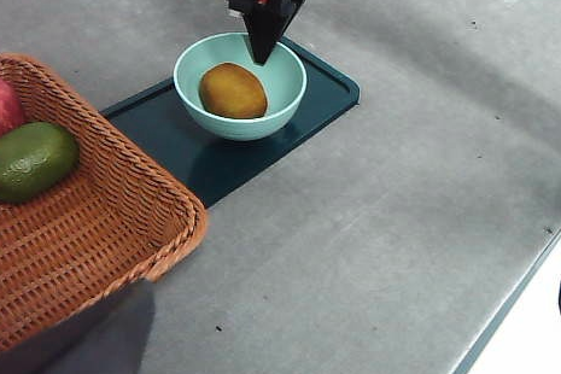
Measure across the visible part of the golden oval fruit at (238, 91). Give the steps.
True span ≈ 6.3 cm
Opposite edges: (199, 91), (264, 91)
Span in the image = 264 - 199 = 65 px
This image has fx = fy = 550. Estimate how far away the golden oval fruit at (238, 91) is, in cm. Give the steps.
Depth = focal length · true span / span in the image = 550 · 6.3 / 65 = 53.3 cm
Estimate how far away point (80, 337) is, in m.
0.10
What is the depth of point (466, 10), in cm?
80.1
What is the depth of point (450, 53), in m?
0.72
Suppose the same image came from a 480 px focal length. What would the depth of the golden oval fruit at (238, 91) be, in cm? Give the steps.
Depth = focal length · true span / span in the image = 480 · 6.3 / 65 = 46.5 cm
